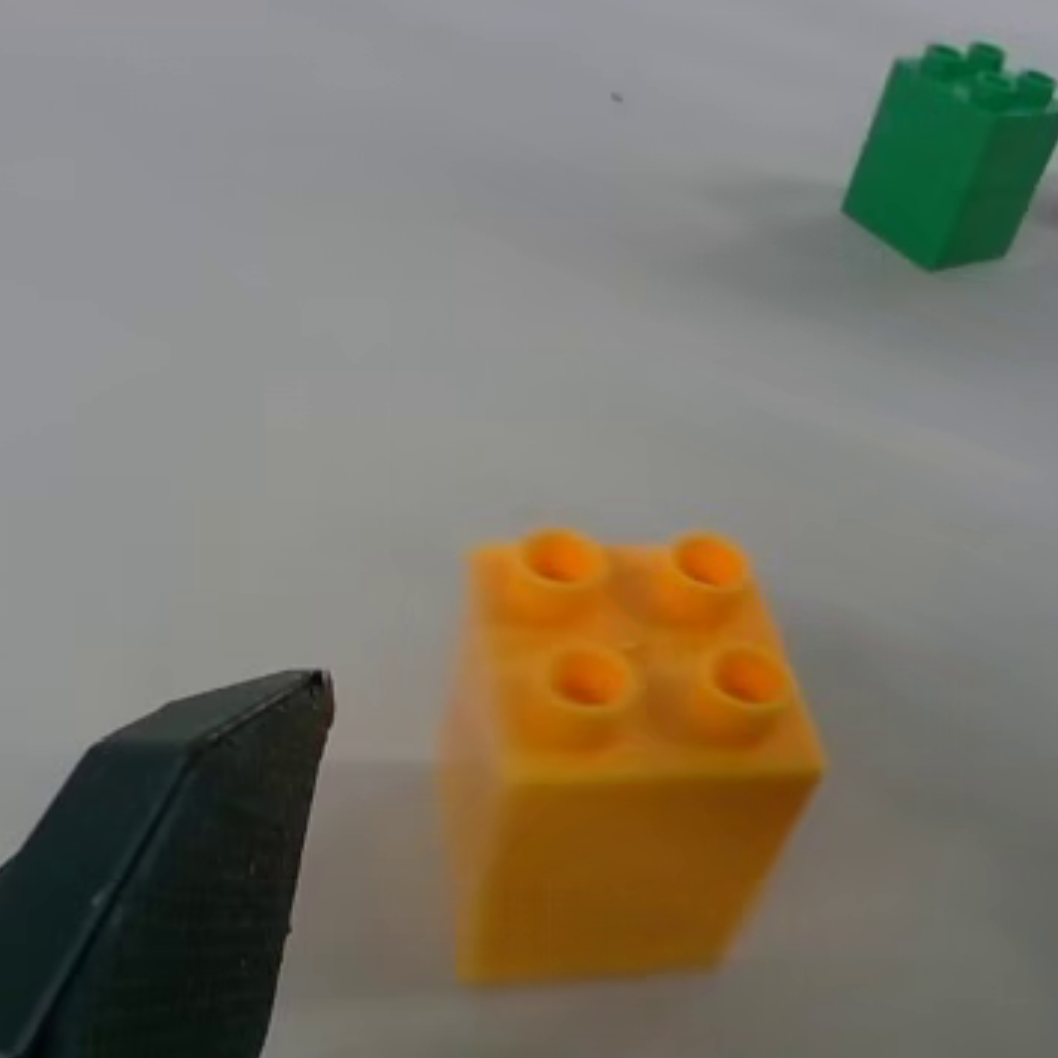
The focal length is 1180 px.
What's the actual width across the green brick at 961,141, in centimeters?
4.0 cm
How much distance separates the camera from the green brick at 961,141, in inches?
10.2 in
